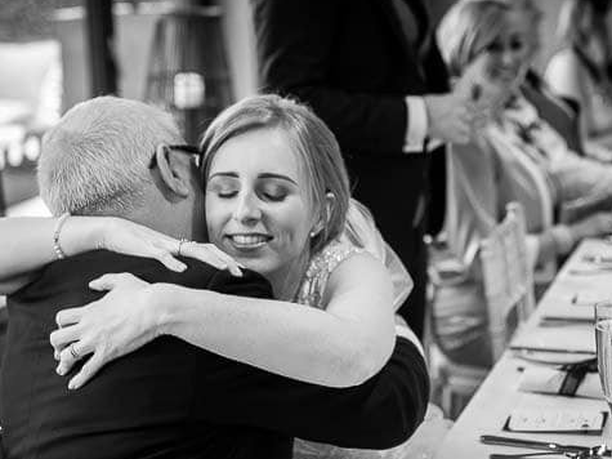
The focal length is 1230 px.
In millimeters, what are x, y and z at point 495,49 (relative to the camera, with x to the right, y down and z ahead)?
(585, -558, 3754)

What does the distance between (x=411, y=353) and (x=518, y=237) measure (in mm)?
1292

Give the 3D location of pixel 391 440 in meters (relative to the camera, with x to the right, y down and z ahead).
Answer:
(0.11, 0.28, 1.62)

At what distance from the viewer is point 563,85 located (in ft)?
17.0

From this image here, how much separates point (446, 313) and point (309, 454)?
1.31m

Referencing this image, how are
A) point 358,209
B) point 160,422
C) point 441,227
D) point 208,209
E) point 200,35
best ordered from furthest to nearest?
1. point 200,35
2. point 441,227
3. point 358,209
4. point 208,209
5. point 160,422

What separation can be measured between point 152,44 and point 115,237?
10.4 feet

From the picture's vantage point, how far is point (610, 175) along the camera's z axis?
162 inches

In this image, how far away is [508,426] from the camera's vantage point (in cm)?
190

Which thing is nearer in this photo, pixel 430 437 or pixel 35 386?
pixel 35 386

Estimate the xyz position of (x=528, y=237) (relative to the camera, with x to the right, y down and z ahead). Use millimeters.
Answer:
(658, 26, 3585)

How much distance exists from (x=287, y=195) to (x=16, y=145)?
247cm

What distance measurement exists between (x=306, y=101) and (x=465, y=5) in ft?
3.66

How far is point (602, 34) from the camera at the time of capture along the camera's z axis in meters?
5.41

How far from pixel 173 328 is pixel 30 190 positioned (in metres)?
2.82

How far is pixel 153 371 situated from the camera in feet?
4.66

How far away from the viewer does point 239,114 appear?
5.69 feet

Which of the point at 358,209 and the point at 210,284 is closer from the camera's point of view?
the point at 210,284

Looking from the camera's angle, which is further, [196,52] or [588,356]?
[196,52]

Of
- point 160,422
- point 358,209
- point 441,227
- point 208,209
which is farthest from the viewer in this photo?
point 441,227

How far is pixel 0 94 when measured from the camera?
12.9ft

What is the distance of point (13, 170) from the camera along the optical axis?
405 centimetres

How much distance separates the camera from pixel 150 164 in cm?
165
